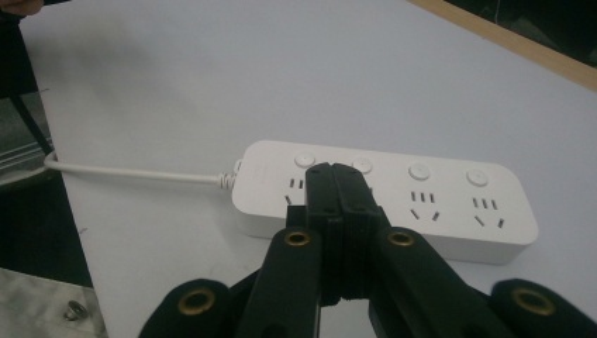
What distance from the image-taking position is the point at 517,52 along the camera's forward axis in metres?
0.414

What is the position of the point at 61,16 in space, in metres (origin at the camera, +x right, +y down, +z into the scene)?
(-0.322, -0.208, 0.414)

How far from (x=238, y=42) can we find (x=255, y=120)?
0.148 m

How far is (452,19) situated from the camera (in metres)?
0.468

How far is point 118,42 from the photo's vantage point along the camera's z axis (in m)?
0.378

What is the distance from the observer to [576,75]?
0.386 m

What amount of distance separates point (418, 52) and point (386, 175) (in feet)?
0.805

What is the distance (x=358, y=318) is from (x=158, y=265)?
134mm

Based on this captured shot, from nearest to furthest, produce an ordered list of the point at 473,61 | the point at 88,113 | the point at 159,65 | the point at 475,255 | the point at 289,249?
1. the point at 289,249
2. the point at 475,255
3. the point at 88,113
4. the point at 159,65
5. the point at 473,61

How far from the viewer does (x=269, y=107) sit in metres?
0.310

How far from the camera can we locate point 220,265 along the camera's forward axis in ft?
0.674

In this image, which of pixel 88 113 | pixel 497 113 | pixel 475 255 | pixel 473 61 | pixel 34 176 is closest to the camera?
pixel 475 255

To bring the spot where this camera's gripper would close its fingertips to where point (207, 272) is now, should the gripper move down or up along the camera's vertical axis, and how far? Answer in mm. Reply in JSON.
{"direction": "down", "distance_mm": 62}

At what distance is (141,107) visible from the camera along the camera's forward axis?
0.997ft

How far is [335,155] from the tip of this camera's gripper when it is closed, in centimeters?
12.1

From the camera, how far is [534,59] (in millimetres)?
405

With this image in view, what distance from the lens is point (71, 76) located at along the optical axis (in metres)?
0.331

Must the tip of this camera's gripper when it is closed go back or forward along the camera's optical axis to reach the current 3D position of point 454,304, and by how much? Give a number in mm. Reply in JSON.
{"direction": "back", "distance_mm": 63}

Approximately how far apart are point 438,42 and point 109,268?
17.47 inches

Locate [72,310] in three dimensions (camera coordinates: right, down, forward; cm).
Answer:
(-13.9, 8.8, 18.8)

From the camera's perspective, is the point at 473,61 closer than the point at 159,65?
No

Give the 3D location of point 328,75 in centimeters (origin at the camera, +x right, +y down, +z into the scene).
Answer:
(3.5, -10.7, 35.0)

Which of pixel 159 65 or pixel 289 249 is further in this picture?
pixel 159 65

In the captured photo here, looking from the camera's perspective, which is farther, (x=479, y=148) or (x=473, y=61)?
(x=473, y=61)

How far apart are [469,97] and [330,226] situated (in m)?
0.330

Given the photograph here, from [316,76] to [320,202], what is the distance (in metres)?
0.291

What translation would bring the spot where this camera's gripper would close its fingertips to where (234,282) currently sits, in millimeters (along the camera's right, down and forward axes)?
(-50, 67, 86)
